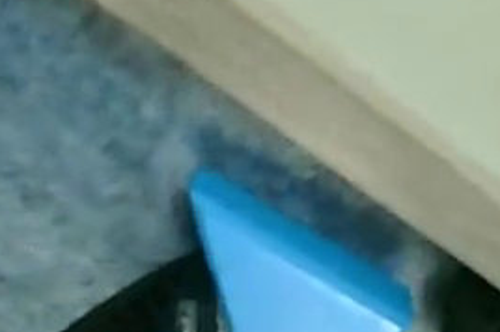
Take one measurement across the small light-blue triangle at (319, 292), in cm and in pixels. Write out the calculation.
True size ≈ 2.2 cm
Opposite edges: (227, 321), (388, 272)
Size in the image = √((388 − 227)² + (321 − 272)²) = 168 px
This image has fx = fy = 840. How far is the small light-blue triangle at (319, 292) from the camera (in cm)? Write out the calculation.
Distance from the camera = focal length × true size ÷ size in the image = 840 × 2.2 ÷ 168 = 11.0 cm
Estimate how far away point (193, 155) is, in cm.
10.7
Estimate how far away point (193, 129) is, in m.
0.105
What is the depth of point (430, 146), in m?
0.096
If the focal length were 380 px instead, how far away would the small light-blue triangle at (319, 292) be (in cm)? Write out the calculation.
Distance from the camera = focal length × true size ÷ size in the image = 380 × 2.2 ÷ 168 = 5.0 cm
